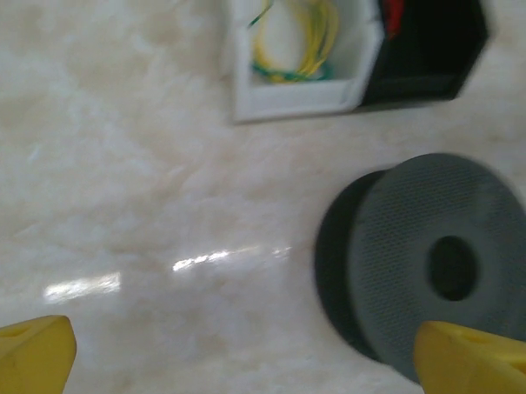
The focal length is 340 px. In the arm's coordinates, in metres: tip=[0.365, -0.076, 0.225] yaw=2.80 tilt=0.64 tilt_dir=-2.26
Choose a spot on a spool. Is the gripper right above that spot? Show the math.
Spool: at (439, 262)
Going straight down, the gripper lands at: (183, 284)
Offset right in the image ≈ 0.241 m
Offset up in the image ≈ 0.020 m
Image right, in the arm's axes = (cos(yaw), sin(yaw)) = (cos(2.80), sin(2.80)) = (-0.942, 0.335)
Image up, in the arm's axes = (-sin(yaw), cos(yaw)) = (-0.335, -0.942)
Move = offset right · image right + offset up · image up = 0.241 · (-0.942, 0.335) + 0.020 · (-0.335, -0.942) = (-0.234, 0.062) m
New position = tip + move = (0.365, -0.076) + (-0.234, 0.062) = (0.131, -0.014) m
Length of the move = √((-0.234)² + 0.062²) = 0.242 m
Lined up (within 0.02 m)? 0.242 ≥ 0.02, so no
